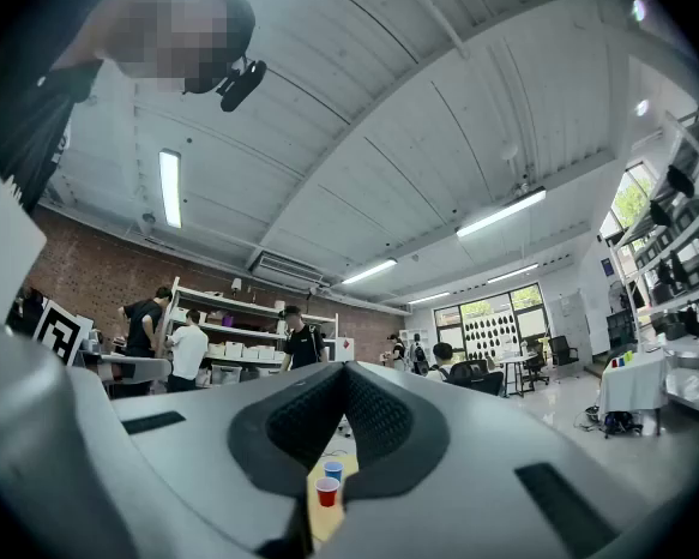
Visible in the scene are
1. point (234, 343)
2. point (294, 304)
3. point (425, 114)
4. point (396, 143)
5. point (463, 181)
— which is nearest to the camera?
point (425, 114)

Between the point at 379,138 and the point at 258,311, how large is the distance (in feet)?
10.548

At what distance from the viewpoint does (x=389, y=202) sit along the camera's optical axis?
7.197ft

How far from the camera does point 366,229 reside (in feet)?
8.973

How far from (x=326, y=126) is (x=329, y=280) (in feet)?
11.394

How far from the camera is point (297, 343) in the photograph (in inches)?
79.77

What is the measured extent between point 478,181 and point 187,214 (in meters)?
4.159

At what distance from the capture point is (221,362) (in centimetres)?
232.5

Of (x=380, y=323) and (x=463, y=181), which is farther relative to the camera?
(x=380, y=323)

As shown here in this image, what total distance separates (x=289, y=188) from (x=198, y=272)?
8.424 feet

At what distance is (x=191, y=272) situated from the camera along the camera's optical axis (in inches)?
109.88

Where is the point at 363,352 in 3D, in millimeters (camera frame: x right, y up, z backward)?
(433, -2163, -5218)

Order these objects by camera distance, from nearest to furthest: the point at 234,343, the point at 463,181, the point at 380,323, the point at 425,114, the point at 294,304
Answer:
the point at 425,114 → the point at 463,181 → the point at 234,343 → the point at 294,304 → the point at 380,323

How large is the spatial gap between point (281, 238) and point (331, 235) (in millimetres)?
865

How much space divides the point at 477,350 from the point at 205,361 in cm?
729.7

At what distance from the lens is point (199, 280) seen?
9.425 feet

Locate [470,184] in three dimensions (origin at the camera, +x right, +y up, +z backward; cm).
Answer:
(148.4, 114.7, -182.4)

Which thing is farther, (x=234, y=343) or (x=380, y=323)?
(x=380, y=323)

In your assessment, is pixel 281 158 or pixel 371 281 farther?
pixel 371 281

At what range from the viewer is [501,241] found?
2873 mm

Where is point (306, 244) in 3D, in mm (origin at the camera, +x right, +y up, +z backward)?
(-757, 620, -3093)

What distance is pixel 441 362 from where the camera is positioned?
1.766m

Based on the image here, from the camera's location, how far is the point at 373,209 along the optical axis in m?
2.319
